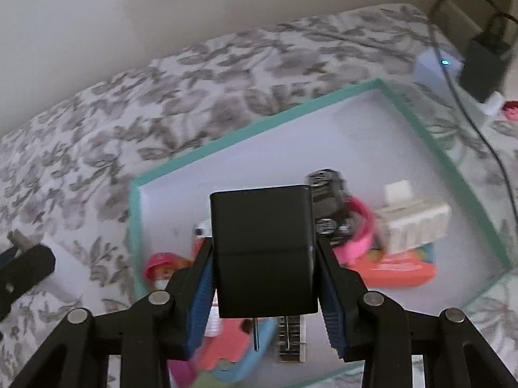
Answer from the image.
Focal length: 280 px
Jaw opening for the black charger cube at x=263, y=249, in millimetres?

approx. 38 millimetres

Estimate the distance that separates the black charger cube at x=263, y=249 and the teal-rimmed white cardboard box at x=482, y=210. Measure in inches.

approx. 7.5 inches

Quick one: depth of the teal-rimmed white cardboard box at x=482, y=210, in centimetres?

approx. 17.3 centimetres

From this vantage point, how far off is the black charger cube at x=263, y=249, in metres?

approx. 0.099 metres

